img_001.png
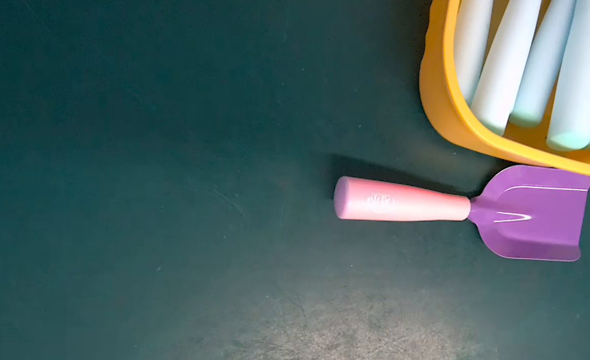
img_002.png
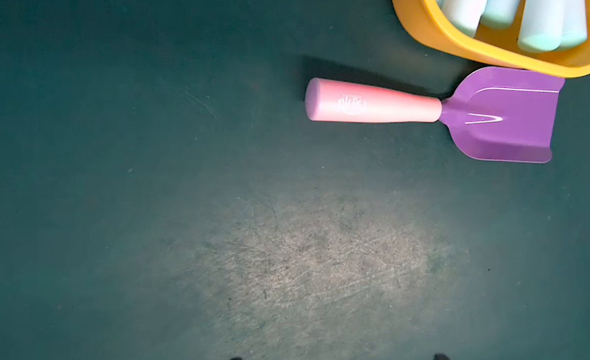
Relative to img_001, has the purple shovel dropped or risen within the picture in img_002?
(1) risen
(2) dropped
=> 1
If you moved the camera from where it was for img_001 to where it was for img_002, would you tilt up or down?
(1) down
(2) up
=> 1
